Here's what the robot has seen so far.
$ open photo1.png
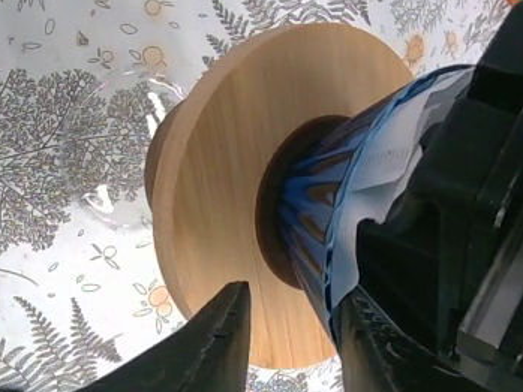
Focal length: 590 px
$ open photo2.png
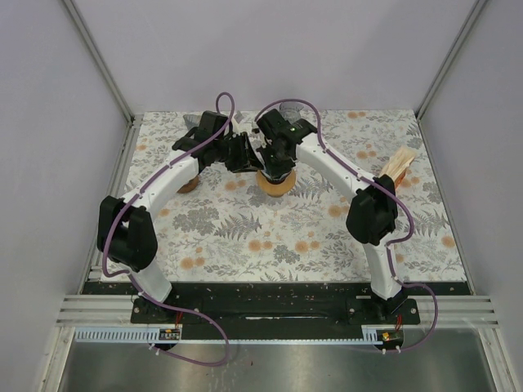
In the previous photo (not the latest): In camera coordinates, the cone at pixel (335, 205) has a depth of 14.1 centimeters.
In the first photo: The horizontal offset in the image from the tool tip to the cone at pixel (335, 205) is 1.0 centimeters to the right.
